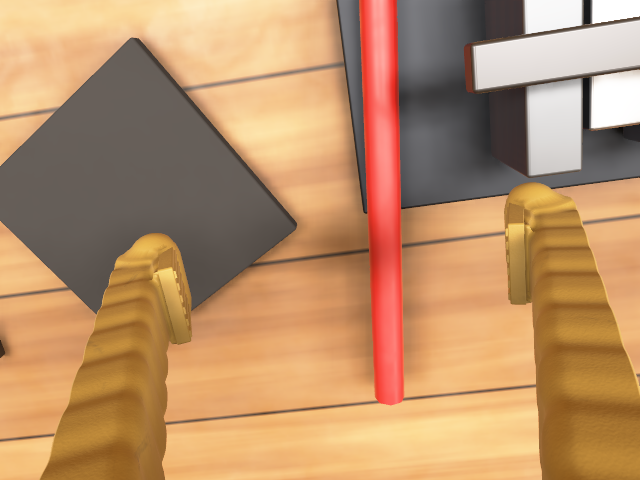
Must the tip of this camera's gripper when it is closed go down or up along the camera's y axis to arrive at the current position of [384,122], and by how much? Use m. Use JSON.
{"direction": "up", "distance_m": 0.069}

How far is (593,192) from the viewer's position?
1.081 feet

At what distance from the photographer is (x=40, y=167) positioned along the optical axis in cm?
32.6

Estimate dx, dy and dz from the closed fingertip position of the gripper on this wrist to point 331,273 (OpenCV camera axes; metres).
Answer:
(-0.002, 0.018, 0.121)

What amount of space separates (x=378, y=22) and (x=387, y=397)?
0.229 m

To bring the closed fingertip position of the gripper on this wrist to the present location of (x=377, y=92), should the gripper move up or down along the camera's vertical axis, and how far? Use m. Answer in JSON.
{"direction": "up", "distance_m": 0.085}

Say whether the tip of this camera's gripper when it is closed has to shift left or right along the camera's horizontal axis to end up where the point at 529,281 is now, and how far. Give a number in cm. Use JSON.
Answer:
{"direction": "right", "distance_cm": 6.7}

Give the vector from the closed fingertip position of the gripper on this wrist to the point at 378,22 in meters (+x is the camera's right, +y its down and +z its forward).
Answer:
(0.021, -0.118, 0.035)

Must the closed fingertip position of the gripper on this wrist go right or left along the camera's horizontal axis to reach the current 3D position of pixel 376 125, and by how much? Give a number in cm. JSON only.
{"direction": "right", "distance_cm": 2.2}

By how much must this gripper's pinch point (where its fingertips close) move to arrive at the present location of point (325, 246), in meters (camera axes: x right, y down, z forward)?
(-0.006, 0.000, 0.115)

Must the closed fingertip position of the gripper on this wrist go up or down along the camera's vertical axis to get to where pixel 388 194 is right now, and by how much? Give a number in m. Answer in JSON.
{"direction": "up", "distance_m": 0.031}

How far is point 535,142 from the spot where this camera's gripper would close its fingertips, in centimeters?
10.4

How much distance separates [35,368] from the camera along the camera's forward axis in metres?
0.388

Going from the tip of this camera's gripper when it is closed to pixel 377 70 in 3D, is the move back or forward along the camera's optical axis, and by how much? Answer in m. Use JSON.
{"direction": "forward", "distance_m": 0.043}

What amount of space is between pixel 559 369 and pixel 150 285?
0.141m

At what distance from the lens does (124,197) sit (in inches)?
13.01

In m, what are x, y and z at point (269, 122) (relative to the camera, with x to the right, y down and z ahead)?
(-0.032, -0.074, 0.324)

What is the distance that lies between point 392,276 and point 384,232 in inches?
1.14

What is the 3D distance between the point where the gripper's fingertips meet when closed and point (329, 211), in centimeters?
10.9

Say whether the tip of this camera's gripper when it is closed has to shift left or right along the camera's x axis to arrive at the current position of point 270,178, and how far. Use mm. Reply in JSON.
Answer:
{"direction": "left", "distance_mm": 42}
